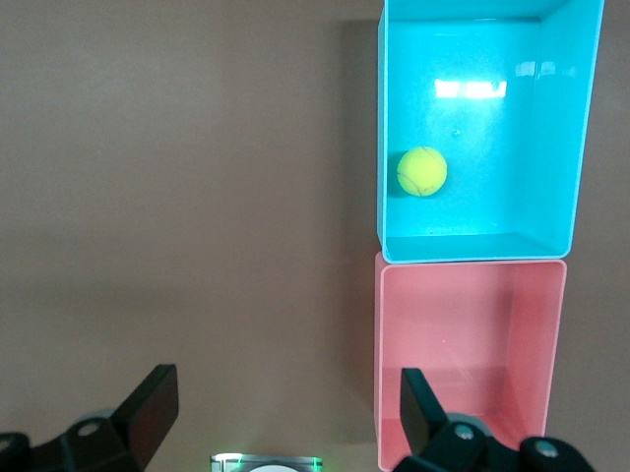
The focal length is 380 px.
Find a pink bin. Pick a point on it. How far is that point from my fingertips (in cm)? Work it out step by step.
Where the fingertips would meet: pixel (292, 376), depth ~ 16.4 cm
Pink bin: pixel (475, 324), depth ~ 60.5 cm
Ahead = object depth - fingertip depth = 60.5 - 16.4 = 44.1 cm
Right of the fingertips ~ 26.4 cm
Down from the fingertips ~ 7.8 cm
Straight-line distance = sqrt(ahead**2 + right**2 + down**2) = sqrt(44.1**2 + 26.4**2 + 7.8**2) = 52.0 cm
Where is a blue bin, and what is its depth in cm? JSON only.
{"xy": [486, 79], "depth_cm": 52.3}
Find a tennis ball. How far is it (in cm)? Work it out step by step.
Pixel: (423, 164)
Opposite edges: (397, 171), (446, 171)
Size in the image = 446 - 397 = 49 px
Real size ~ 6.3 cm
Depth = focal length * real size / size in the image = 380 * 6.3 / 49 = 48.9 cm
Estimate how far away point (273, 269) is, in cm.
58.1
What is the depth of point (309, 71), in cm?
51.7
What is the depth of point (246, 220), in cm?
56.3
